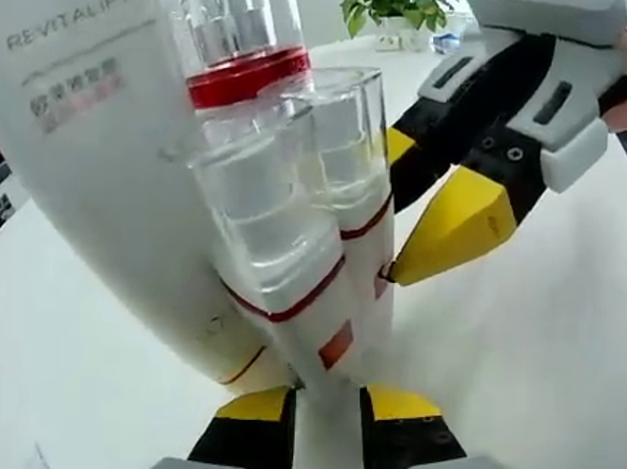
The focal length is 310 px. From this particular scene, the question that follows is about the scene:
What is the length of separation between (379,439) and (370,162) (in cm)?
7.3

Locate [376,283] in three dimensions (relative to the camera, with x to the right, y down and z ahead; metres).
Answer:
(0.021, 0.017, 0.102)

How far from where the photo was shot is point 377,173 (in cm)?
8.3

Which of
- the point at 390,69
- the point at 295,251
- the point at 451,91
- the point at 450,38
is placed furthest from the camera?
the point at 450,38

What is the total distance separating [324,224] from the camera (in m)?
0.07

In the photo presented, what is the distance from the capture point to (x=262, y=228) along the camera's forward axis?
6.3 centimetres

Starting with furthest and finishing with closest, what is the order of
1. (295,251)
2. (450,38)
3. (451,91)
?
(450,38) → (451,91) → (295,251)

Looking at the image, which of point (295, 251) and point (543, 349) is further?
point (543, 349)

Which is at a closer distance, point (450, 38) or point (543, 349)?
point (543, 349)

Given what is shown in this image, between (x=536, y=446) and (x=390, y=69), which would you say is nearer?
(x=536, y=446)

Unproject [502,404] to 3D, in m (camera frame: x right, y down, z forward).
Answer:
(0.085, 0.076, 0.103)

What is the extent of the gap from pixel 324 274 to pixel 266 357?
5.5 centimetres

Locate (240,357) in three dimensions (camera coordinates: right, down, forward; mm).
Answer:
(-27, 44, 102)

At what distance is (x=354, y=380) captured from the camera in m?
0.13

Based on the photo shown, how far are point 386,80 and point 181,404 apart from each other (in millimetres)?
592

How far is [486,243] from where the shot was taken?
0.290ft

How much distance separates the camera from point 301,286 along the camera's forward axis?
0.234ft

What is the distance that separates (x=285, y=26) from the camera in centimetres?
8.1

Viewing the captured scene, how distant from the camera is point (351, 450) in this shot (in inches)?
4.12

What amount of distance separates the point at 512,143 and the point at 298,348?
0.09 metres

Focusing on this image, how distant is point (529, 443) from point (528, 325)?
6.5 cm

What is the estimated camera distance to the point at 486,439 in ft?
0.31

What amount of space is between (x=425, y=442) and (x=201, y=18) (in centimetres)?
13.1
